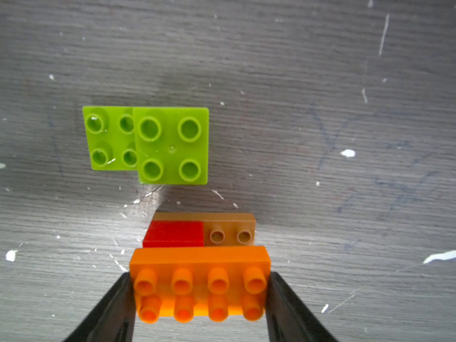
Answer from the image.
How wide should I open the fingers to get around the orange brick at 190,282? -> 2.9 cm
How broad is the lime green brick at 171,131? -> 3.0 cm
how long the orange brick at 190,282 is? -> 5.5 cm
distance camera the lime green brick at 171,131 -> 7.7 cm
